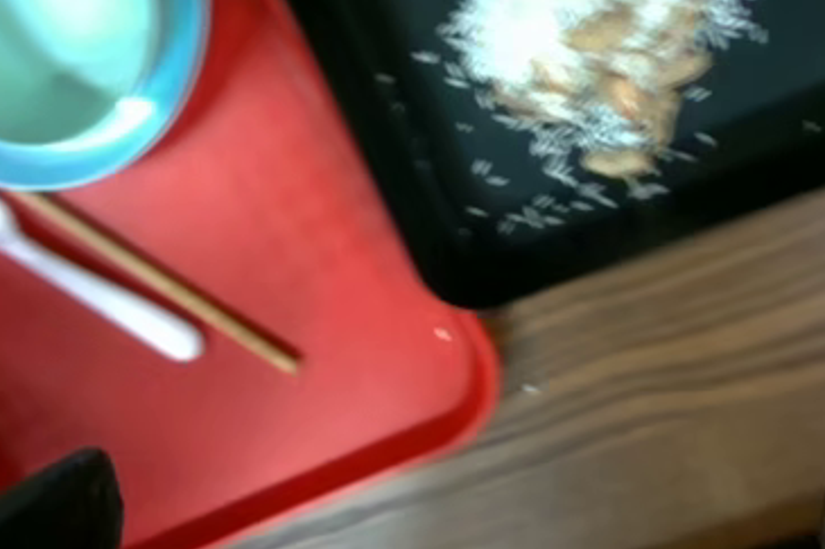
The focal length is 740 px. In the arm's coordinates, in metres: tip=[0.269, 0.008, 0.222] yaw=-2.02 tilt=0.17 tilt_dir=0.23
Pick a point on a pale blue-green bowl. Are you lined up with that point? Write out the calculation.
Pale blue-green bowl: at (48, 152)
Spot straight below the gripper: (530, 142)
Offset right in the image ≈ -0.216 m
Offset up in the image ≈ -0.008 m
Image right, in the arm's axes = (cos(yaw), sin(yaw)) = (cos(-2.02), sin(-2.02)) = (-0.434, -0.901)
Image up, in the arm's axes = (-sin(yaw), cos(yaw)) = (0.901, -0.434)
Move = offset right * image right + offset up * image up = -0.216 * (-0.434, -0.901) + (-0.008) * (0.901, -0.434) = (0.087, 0.198) m
Target = tip + move = (0.269, 0.008) + (0.087, 0.198) = (0.356, 0.206) m
Length of the move = sqrt(0.087^2 + 0.198^2) = 0.216 m
Lined up (within 0.02 m)? 0.216 >= 0.02, so no
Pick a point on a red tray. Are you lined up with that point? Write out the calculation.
Red tray: at (238, 441)
Spot straight below the gripper: (530, 142)
Offset right in the image ≈ -0.148 m
Offset up in the image ≈ -0.165 m
Image right, in the arm's axes = (cos(yaw), sin(yaw)) = (cos(-2.02), sin(-2.02)) = (-0.434, -0.901)
Image up, in the arm's axes = (-sin(yaw), cos(yaw)) = (0.901, -0.434)
Move = offset right * image right + offset up * image up = -0.148 * (-0.434, -0.901) + (-0.165) * (0.901, -0.434) = (-0.084, 0.205) m
Target = tip + move = (0.269, 0.008) + (-0.084, 0.205) = (0.185, 0.213) m
Length of the move = sqrt((-0.084)^2 + 0.205^2) = 0.222 m
Lined up (within 0.02 m)? 0.222 >= 0.02, so no
